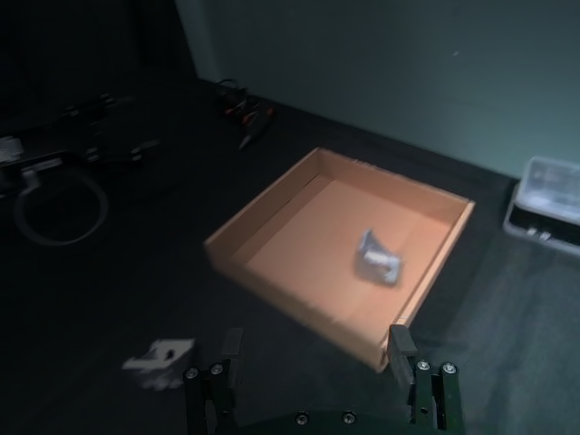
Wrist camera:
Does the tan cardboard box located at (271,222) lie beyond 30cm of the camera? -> yes
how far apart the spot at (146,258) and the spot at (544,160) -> approximately 46.7cm
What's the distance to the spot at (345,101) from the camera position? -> approximately 90.0cm
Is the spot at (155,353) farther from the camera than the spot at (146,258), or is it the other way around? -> the spot at (146,258)
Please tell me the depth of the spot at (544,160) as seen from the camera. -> approximately 40.4cm
